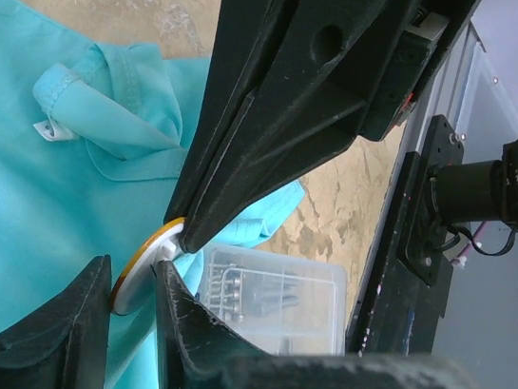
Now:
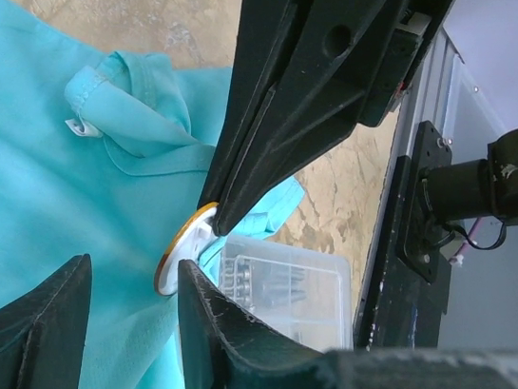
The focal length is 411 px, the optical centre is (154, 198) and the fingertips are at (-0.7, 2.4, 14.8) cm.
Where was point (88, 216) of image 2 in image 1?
[61, 226]
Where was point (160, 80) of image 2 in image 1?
[145, 74]
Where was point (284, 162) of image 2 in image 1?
[269, 174]
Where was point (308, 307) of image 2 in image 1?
[300, 313]
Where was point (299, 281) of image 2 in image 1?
[293, 286]
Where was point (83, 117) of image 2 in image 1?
[54, 119]
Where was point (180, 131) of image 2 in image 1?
[157, 135]
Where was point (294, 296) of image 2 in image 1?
[286, 302]
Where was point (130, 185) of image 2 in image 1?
[110, 191]
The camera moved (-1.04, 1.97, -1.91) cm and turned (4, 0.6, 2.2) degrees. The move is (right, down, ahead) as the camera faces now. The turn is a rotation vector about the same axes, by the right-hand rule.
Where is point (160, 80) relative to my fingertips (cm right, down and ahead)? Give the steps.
In image 1: (145, 74)
Lens distortion: small
With the camera's turn undone = (145, 74) rotated by (-4, -0.6, -2.2) degrees = (137, 105)
Disparity in y = 105 - 80 = 25 px
Pixels from centre = 105 - 198 = -93 px
Depth = (focal length * move down - pixels from centre * move ahead) / disparity = (411 * 1.97 - (-93) * (-1.91)) / 25 = (809.67 - 177.63) / 25 = 632.04 / 25 = 25.3 cm
Right of the camera = (x - centre x) * depth / focal length = (160 - 154) * 25.3 / 411 = 0.4 cm
Down from the camera = (y - centre y) * depth / focal length = (80 - 198) * 25.3 / 411 = -7.3 cm
Offset = (right, down, depth) - fingertips = (0.4, -7.3, 25.3) - (-0.7, 2.4, 14.8) = (1.1, -9.7, 10.5) cm
Would closing now pinch that exact spot? no
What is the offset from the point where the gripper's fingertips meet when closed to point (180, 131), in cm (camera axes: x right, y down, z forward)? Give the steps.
In image 1: (157, 135)
Lens distortion: small
With the camera's turn undone = (157, 135) rotated by (-4, -0.6, -2.2) degrees = (151, 164)
Disparity in y = 164 - 131 = 33 px
Pixels from centre = 164 - 198 = -34 px
Depth = (focal length * move down - pixels from centre * move ahead) / disparity = (411 * 1.97 - (-34) * (-1.91)) / 33 = (809.67 - 64.94) / 33 = 744.73 / 33 = 22.6 cm
Right of the camera = (x - centre x) * depth / focal length = (180 - 154) * 22.6 / 411 = 1.4 cm
Down from the camera = (y - centre y) * depth / focal length = (131 - 198) * 22.6 / 411 = -3.7 cm
Offset = (right, down, depth) - fingertips = (1.4, -3.7, 22.6) - (-0.7, 2.4, 14.8) = (2.1, -6.1, 7.8) cm
Would closing now pinch that exact spot? no
